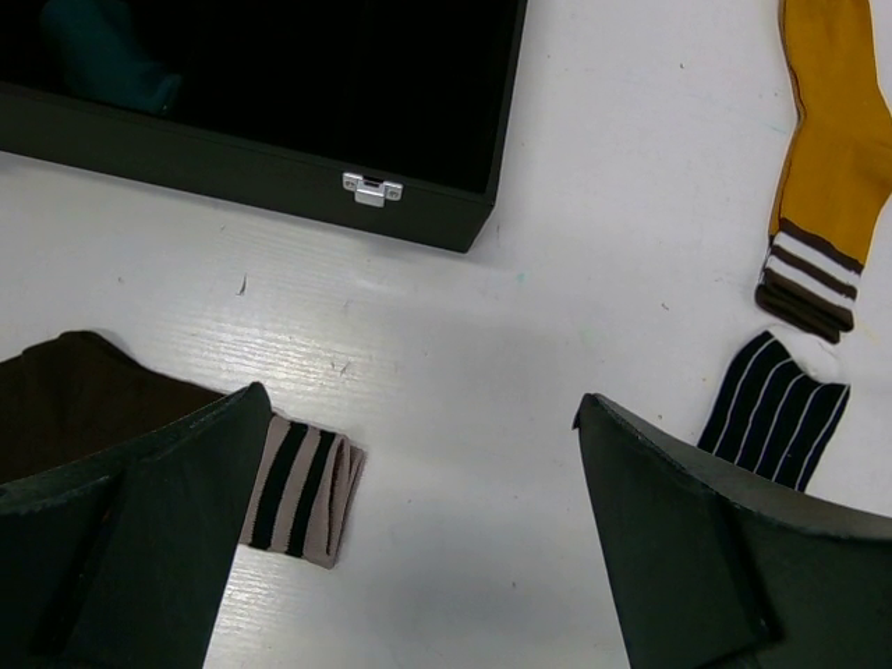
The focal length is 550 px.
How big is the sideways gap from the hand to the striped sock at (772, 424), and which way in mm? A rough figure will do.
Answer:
227 millimetres right
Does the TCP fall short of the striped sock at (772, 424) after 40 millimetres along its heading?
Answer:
yes
